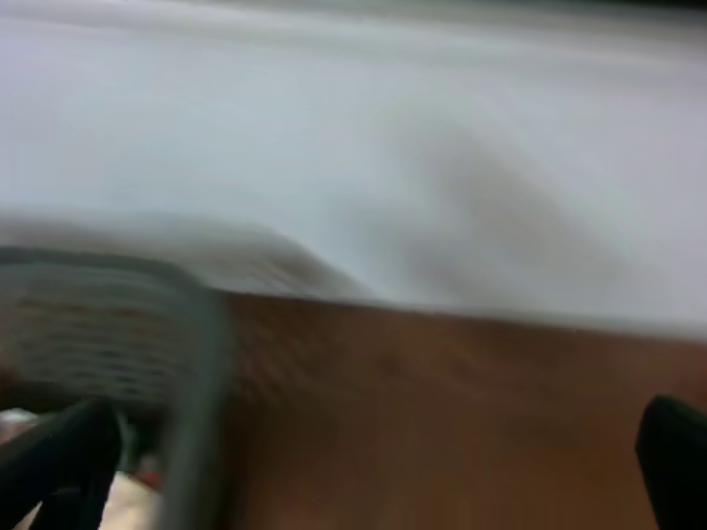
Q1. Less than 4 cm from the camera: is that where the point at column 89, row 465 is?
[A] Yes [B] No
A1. B

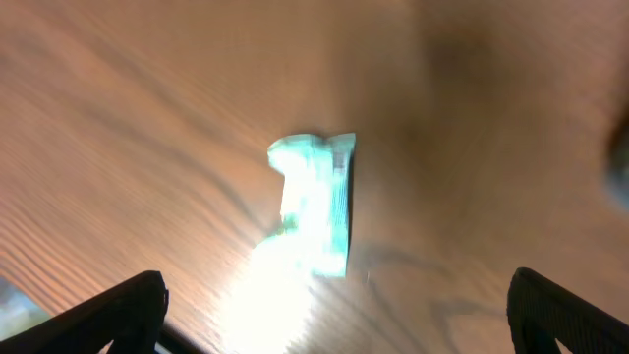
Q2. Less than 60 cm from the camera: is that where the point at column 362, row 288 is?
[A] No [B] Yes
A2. B

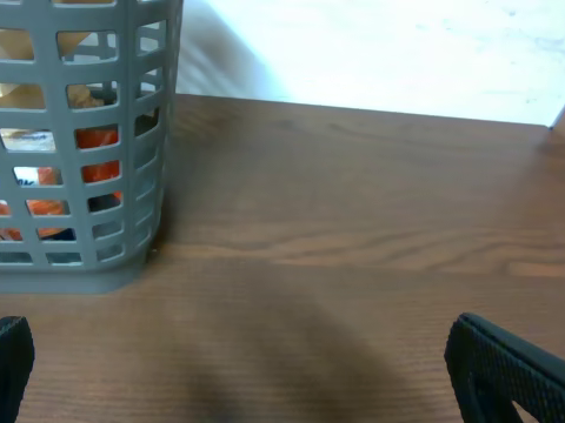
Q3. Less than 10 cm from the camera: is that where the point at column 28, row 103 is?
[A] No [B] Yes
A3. A

